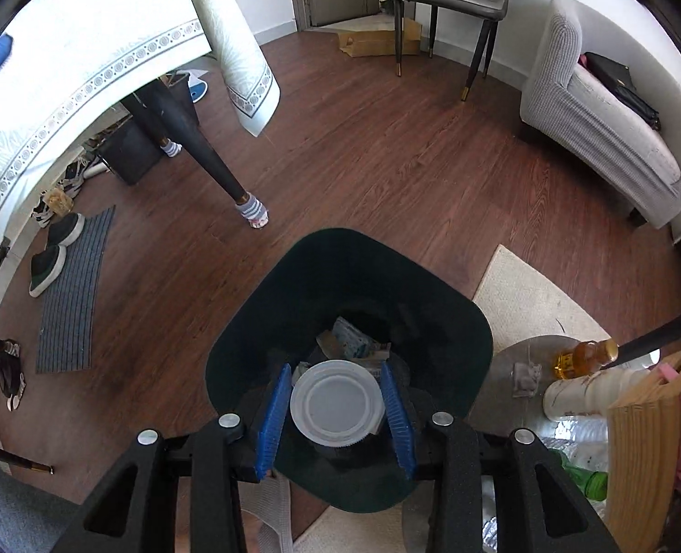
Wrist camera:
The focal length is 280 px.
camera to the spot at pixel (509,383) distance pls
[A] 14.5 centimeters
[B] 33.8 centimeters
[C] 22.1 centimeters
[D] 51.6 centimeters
B
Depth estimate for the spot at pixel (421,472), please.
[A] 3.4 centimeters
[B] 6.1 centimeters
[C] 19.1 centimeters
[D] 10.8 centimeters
B
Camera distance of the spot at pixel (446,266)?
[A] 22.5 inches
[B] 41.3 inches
A
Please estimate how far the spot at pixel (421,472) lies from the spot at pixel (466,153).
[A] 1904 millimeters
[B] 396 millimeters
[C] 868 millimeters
C
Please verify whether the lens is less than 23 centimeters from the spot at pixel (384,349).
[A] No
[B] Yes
A
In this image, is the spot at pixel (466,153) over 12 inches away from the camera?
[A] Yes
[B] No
A
